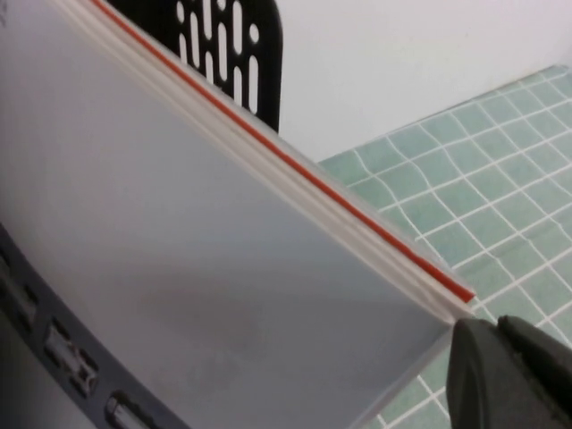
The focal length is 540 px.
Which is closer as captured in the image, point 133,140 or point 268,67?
point 133,140

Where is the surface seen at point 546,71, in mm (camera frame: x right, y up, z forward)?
(346, 199, 735)

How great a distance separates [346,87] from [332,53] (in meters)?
0.052

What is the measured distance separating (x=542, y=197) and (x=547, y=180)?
0.030 metres

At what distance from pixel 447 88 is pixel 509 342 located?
0.540 metres

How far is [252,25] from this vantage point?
233 mm

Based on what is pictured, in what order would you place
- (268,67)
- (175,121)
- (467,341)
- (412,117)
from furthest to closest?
(412,117)
(268,67)
(175,121)
(467,341)

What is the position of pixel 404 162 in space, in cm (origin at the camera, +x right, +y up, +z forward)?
(12.2, 6.1, 57.0)

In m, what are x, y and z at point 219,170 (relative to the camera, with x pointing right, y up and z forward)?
(-0.016, 0.012, 0.131)

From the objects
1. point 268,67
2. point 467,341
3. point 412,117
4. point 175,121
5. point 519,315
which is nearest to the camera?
point 467,341

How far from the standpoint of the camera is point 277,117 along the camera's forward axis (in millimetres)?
238

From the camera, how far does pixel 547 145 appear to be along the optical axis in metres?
0.638

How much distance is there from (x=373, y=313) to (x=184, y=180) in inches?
2.24

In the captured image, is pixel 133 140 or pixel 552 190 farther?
pixel 552 190

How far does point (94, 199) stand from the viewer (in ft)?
0.521

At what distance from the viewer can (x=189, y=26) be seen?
27.1 centimetres

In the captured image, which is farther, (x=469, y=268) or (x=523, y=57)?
(x=523, y=57)

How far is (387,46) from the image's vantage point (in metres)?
0.470

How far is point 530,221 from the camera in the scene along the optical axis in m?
0.554

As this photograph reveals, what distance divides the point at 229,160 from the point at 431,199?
44.5cm

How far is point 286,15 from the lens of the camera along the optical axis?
37.1 cm

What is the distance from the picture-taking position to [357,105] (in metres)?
0.510

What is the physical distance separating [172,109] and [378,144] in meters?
0.467
